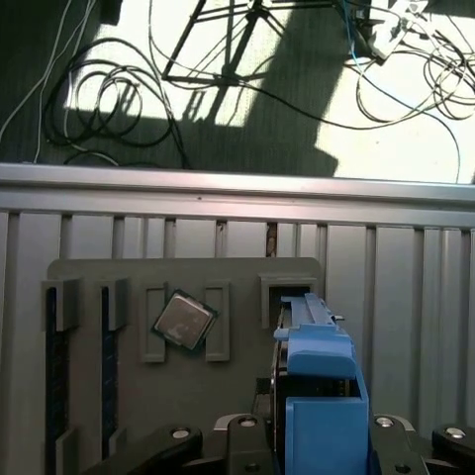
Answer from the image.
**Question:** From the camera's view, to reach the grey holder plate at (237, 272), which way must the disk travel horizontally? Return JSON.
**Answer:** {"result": "left"}

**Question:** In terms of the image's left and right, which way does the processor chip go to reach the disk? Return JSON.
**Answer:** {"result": "right"}

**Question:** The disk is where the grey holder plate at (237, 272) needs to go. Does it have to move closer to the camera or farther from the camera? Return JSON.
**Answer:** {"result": "closer"}

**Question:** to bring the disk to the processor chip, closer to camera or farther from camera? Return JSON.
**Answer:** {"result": "farther"}

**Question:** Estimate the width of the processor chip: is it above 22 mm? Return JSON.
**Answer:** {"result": true}

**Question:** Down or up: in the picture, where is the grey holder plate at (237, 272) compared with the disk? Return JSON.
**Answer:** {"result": "up"}

